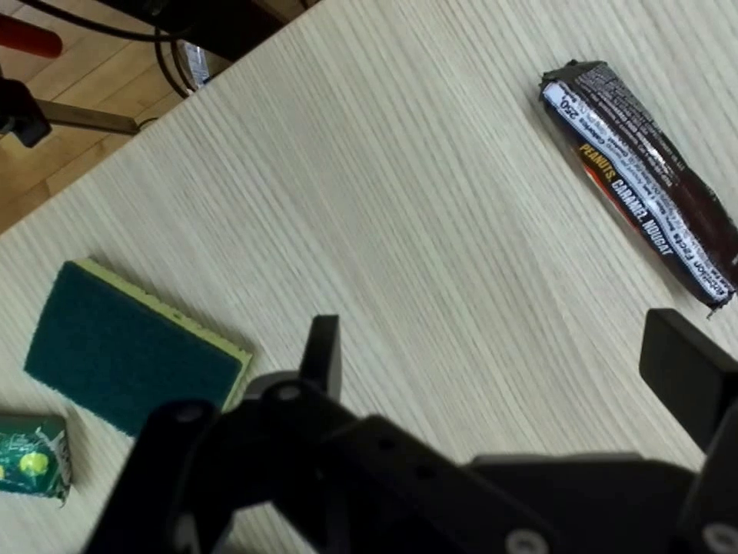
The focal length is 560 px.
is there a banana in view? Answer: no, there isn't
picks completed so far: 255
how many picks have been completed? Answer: 255 picks
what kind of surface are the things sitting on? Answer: a pale wood-grain tabletop
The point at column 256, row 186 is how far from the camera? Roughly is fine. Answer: 11 in.
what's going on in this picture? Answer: a black gripper hangs over a light table with a green and yellow sponge, a dark candy bar wrapper and part of a green packet on it.
